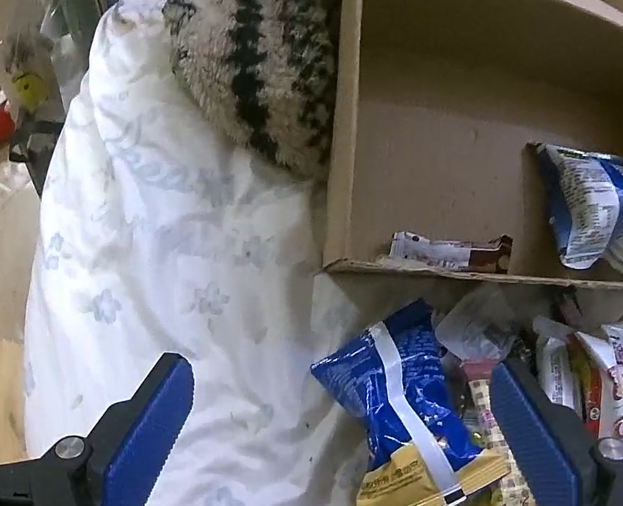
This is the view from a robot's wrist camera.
Input: For the blue chip bag @ (406, 412) and the bedspread @ (214, 288), which is farther from the camera?
Output: I think the bedspread.
Input: For point (73, 362) and point (260, 161), which is farther from the camera?
Output: I think point (260, 161).
Input: For point (551, 344) and point (588, 424), which is farther from the camera?
Output: I think point (551, 344).
Input: If I'm looking through this camera, how far away is point (486, 392) (millimetres)? A rough figure will do.
Output: It's about 200 millimetres away.
Input: Point (251, 404) is how far from the camera (millimetres)? A rough figure will do.
Output: Roughly 230 millimetres from the viewpoint.
Input: What distance separates point (381, 375) from the camera (millimetres)? A rough figure will do.
Output: I'd estimate 201 millimetres.
